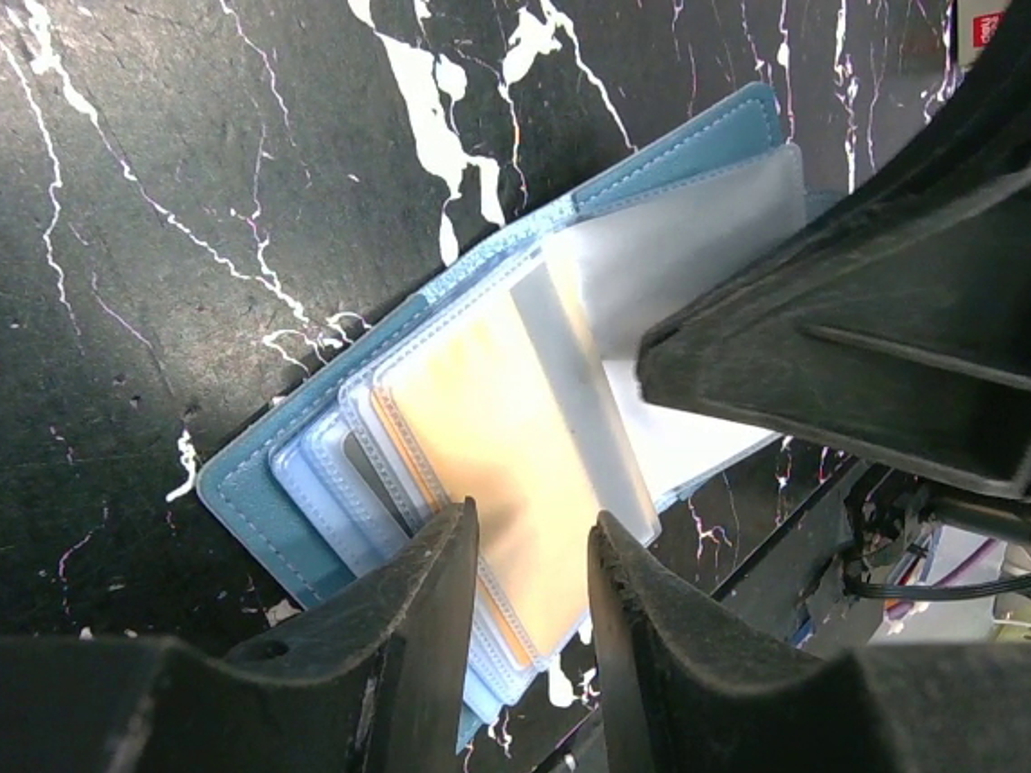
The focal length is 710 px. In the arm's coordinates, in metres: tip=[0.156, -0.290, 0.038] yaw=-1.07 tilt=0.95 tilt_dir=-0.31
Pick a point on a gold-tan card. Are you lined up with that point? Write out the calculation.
Gold-tan card: pixel (496, 415)
Spot straight below the gripper: (493, 513)
Error right in the image ~ 0.002 m
Error up in the image ~ 0.022 m
Image right, in the arm's axes = (cos(yaw), sin(yaw)) = (cos(-1.07), sin(-1.07)) = (0.480, -0.877)
Image up, in the arm's axes = (-sin(yaw), cos(yaw)) = (0.877, 0.480)
Move = error right * image right + error up * image up = 0.002 * (0.480, -0.877) + 0.022 * (0.877, 0.480) = (0.020, 0.009) m
Goal = tip + move = (0.156, -0.290) + (0.020, 0.009) = (0.176, -0.281) m
Length of the move = sqrt(0.020**2 + 0.009**2) = 0.022 m
Lined up (within 0.02 m)? 0.022 >= 0.02, so no
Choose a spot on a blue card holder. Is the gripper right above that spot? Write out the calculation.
Blue card holder: pixel (271, 496)
Spot straight below the gripper: (493, 513)
Error right in the image ~ -0.045 m
Error up in the image ~ 0.013 m
Image right, in the arm's axes = (cos(yaw), sin(yaw)) = (cos(-1.07), sin(-1.07)) = (0.480, -0.877)
Image up, in the arm's axes = (-sin(yaw), cos(yaw)) = (0.877, 0.480)
Move = error right * image right + error up * image up = -0.045 * (0.480, -0.877) + 0.013 * (0.877, 0.480) = (-0.010, 0.046) m
Goal = tip + move = (0.156, -0.290) + (-0.010, 0.046) = (0.146, -0.244) m
Length of the move = sqrt((-0.010)**2 + 0.046**2) = 0.047 m
Lined up (within 0.02 m)? 0.047 >= 0.02, so no
